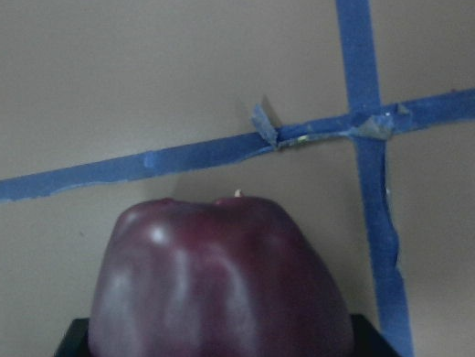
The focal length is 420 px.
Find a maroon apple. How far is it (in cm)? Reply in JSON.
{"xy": [217, 302], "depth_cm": 11.5}
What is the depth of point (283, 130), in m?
0.147
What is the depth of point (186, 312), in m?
0.117
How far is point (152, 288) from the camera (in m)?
0.123
